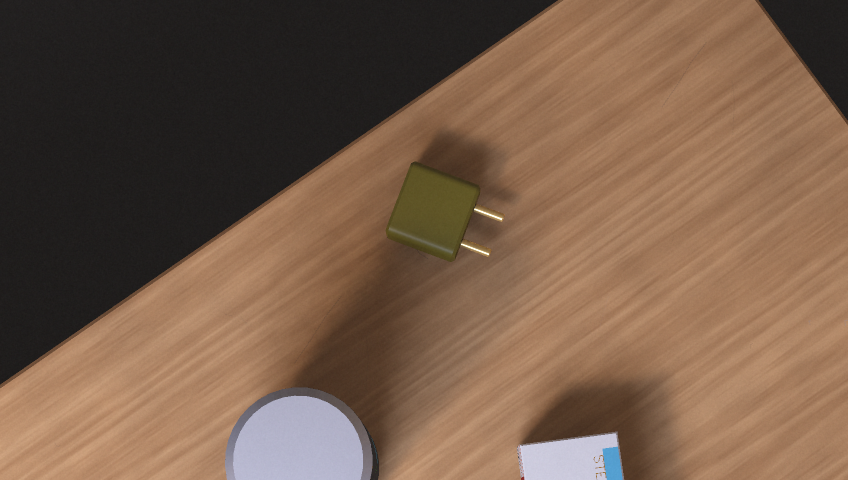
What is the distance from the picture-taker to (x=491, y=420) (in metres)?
1.065

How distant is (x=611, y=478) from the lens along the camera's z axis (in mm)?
1022

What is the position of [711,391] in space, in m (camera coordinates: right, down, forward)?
(0.145, 0.076, 1.067)

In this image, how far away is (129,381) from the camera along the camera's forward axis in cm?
106.9

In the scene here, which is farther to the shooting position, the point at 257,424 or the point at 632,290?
the point at 632,290

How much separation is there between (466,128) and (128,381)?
215mm

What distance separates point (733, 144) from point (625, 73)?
0.217 ft

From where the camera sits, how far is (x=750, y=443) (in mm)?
1063

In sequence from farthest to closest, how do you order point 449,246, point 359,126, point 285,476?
point 359,126 > point 449,246 > point 285,476

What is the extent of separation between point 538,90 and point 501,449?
0.606 feet

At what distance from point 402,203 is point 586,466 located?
159 millimetres

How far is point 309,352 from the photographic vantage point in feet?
3.512

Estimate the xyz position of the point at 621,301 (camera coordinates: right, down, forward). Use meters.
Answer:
(0.100, 0.031, 1.073)

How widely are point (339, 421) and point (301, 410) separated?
18 mm

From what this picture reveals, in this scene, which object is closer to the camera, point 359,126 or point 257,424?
point 257,424

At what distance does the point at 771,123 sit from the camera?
1.085 metres

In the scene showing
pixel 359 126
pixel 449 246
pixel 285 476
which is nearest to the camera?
pixel 285 476

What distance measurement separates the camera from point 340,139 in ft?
6.448

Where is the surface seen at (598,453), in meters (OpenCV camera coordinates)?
(0.084, 0.103, 1.024)

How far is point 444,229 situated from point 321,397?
14.2cm

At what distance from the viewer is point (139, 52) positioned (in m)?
1.977

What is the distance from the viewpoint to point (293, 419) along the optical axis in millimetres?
944
